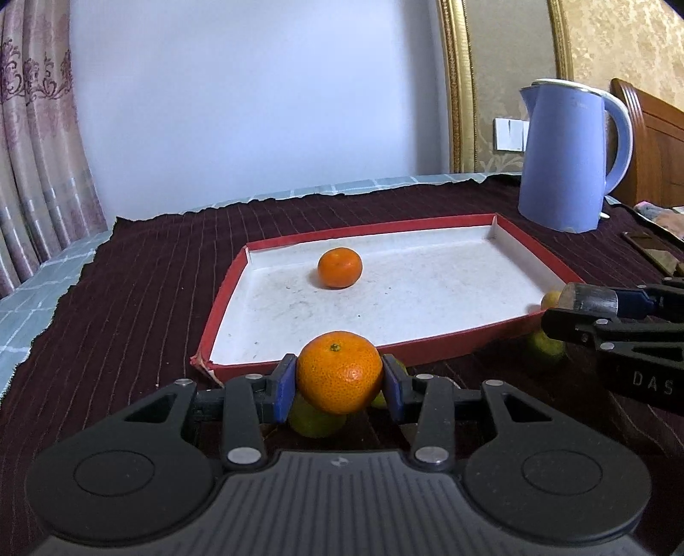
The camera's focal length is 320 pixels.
**Question:** For this photo, is the point at (107, 167) or the point at (568, 391) closer to the camera? Use a full sentence.
**Answer:** The nearer to the camera, of the point at (107, 167) and the point at (568, 391), is the point at (568, 391).

**Question:** For this photo, is the point at (193, 138) or the point at (394, 192) closer to the camera? Use a full sentence.
**Answer:** The nearer to the camera, of the point at (193, 138) and the point at (394, 192), is the point at (394, 192).

**Question:** For this photo, is the point at (370, 41) or the point at (352, 289) closer to the camera? Use a full sentence.
**Answer:** The nearer to the camera, of the point at (370, 41) and the point at (352, 289), is the point at (352, 289).

**Question:** Give me the depth of the point at (562, 243). Measure in m. Use a full sentence.
**Answer:** The camera is separated from the point at (562, 243) by 0.357 metres.

**Question:** how far away is the point at (107, 167) from the point at (394, 192)
Measure in m. Use a full sentence.
**Answer:** The distance of the point at (394, 192) from the point at (107, 167) is about 1.000 metres.

